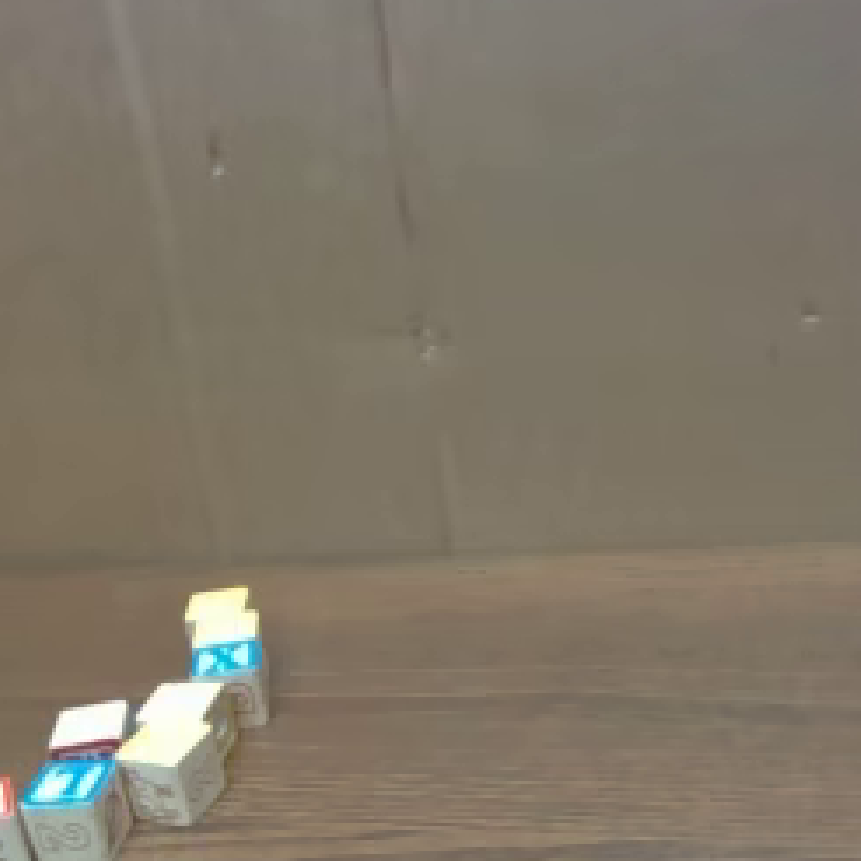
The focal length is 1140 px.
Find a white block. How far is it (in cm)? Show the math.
Pixel: (75, 810)
Opposite edges: (22, 813), (127, 813)
Size in the image = 127 - 22 = 105 px
True size ≈ 3.9 cm
Distance from the camera = focal length × true size / size in the image = 1140 × 3.9 / 105 = 42.3 cm
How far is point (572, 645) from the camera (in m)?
0.533
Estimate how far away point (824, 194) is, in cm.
51.5
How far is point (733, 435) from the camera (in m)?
0.575
